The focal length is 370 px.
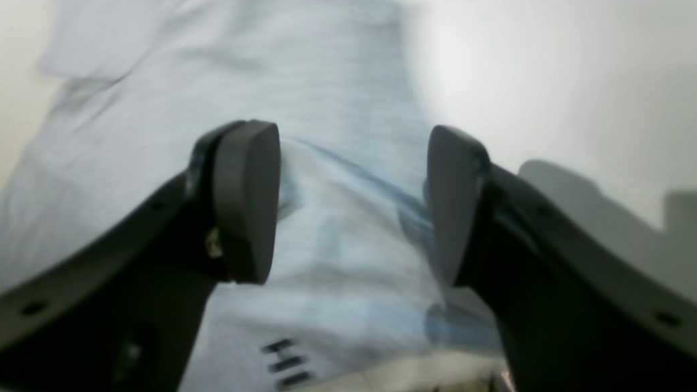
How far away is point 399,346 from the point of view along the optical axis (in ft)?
0.780

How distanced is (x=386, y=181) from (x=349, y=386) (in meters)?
0.149

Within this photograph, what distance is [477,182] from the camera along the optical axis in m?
0.081

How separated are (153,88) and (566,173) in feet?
0.997

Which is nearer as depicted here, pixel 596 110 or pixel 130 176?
pixel 596 110

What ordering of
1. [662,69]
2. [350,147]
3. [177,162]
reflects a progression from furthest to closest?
1. [177,162]
2. [350,147]
3. [662,69]

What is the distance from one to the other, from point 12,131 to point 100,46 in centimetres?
21.1

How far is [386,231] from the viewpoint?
0.227 meters

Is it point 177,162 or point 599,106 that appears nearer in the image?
point 599,106

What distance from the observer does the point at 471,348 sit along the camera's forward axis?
0.215 metres

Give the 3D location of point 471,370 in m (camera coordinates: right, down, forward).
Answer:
(0.071, 0.101, 0.217)

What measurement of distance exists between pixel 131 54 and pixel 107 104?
0.058m

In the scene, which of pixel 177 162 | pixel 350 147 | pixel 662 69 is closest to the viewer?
pixel 662 69

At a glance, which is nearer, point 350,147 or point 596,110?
point 596,110

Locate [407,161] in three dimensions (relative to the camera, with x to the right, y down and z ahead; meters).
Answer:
(0.034, -0.020, 0.212)

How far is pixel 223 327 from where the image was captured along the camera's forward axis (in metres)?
0.312

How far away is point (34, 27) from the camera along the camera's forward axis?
14.53 inches

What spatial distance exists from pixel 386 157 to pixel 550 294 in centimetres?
15.8

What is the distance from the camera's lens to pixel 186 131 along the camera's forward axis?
0.292m

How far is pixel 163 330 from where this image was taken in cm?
7.3

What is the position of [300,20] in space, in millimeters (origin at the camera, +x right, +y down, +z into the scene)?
(-30, -110, 227)

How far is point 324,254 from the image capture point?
0.828ft

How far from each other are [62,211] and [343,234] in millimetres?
350
